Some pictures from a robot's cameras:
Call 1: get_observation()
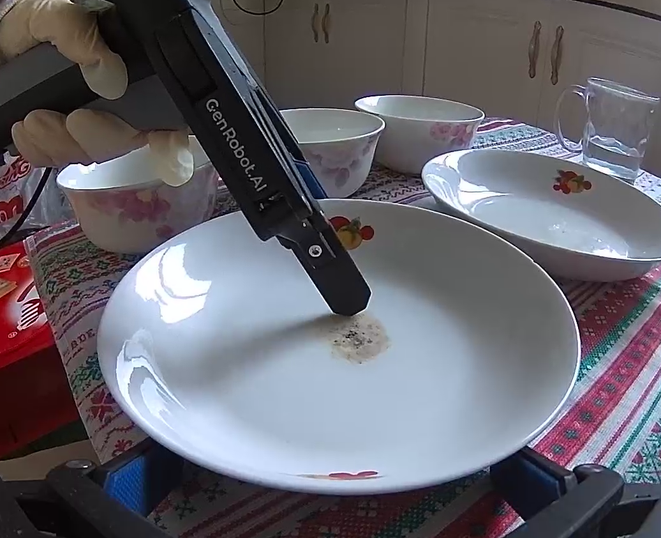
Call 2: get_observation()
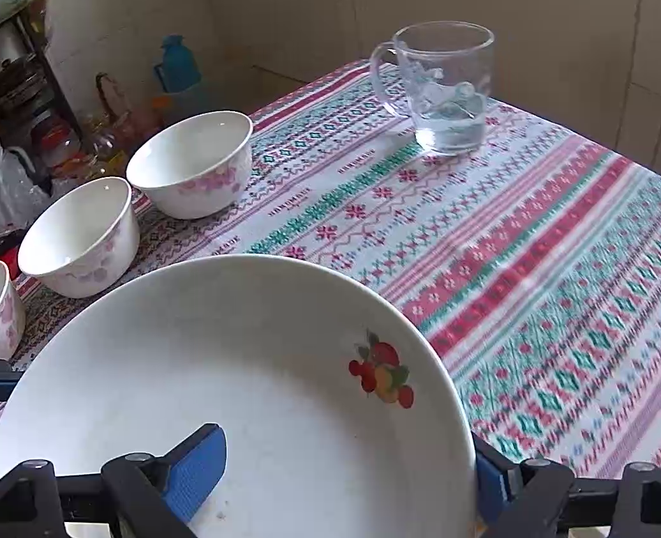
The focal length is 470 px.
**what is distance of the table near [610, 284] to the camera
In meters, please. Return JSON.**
{"estimate_m": 0.264}

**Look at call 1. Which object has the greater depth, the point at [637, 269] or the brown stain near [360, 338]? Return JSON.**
{"estimate": "point at [637, 269]"}

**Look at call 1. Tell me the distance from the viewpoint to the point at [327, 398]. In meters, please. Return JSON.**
{"estimate_m": 0.153}

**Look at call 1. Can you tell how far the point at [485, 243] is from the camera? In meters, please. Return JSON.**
{"estimate_m": 0.195}

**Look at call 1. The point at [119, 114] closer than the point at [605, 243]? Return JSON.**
{"estimate": true}

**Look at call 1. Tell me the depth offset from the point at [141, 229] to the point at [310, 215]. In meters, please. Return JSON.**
{"estimate_m": -0.088}

